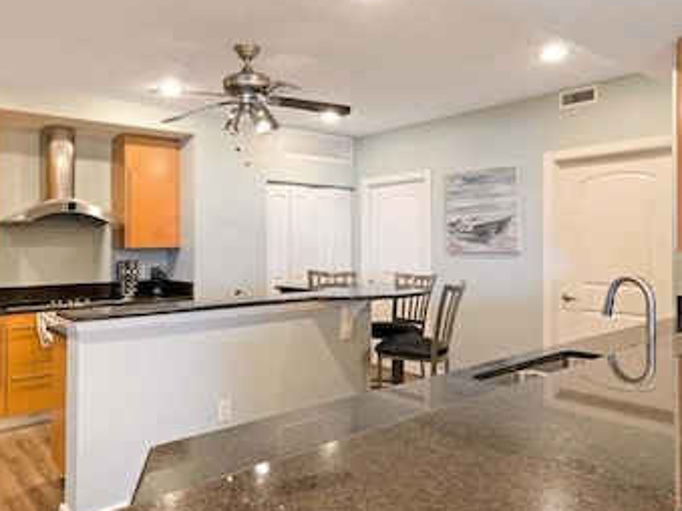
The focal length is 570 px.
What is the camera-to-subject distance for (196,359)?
2.74m

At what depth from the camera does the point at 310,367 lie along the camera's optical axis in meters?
3.22

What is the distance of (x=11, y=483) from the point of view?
2933mm

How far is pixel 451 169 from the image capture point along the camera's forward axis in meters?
4.94

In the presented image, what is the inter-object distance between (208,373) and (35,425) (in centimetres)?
198

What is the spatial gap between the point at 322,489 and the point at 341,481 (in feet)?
0.11

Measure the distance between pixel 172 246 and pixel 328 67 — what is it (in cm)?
211

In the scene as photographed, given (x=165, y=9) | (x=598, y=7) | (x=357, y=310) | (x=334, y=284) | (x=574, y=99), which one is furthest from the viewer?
(x=334, y=284)

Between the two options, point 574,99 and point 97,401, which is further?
point 574,99

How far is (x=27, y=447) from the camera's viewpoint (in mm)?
3471

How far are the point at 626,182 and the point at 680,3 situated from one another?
202 centimetres

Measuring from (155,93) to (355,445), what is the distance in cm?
371

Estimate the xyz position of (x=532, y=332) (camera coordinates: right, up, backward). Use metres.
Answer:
(1.42, -0.58, -4.40)

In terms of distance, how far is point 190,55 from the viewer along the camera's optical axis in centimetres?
325

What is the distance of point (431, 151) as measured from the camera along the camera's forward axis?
5102 mm

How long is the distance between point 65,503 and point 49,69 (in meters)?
2.55

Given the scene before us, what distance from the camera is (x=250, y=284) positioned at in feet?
16.4

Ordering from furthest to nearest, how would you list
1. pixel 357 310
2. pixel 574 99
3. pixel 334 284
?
pixel 334 284, pixel 574 99, pixel 357 310

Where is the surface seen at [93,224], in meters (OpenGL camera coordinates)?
(-2.07, 0.26, -4.60)

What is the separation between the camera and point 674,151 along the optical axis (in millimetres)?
2576

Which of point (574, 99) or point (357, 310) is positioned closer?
point (357, 310)

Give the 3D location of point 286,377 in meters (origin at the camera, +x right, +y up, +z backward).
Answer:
(-0.31, -0.67, -3.12)

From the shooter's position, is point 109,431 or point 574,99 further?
point 574,99
